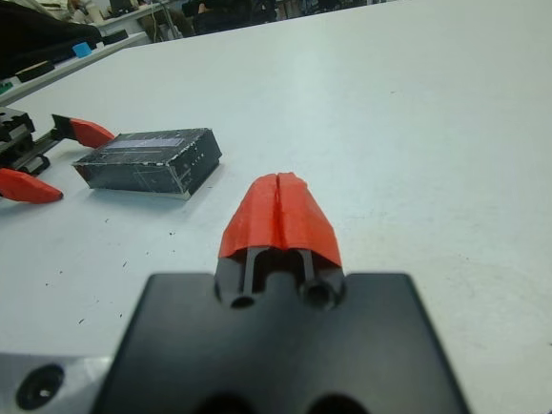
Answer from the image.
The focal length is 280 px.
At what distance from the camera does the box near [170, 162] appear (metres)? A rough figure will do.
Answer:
about 0.18 m
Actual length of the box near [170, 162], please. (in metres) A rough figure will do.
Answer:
about 0.12 m
